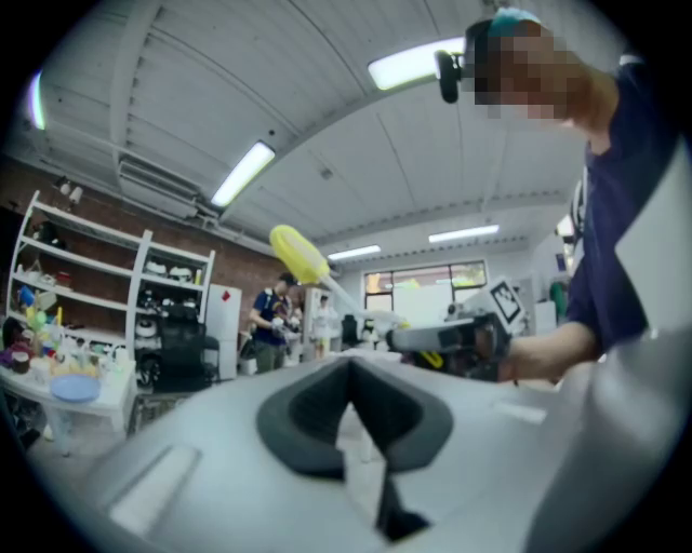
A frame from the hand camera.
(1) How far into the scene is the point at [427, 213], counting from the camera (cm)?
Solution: 240 cm
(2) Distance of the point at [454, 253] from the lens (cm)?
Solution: 374 cm
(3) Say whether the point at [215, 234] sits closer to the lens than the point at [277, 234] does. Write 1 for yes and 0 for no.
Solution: 0
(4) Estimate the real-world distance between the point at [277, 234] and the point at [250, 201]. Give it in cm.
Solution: 277 cm
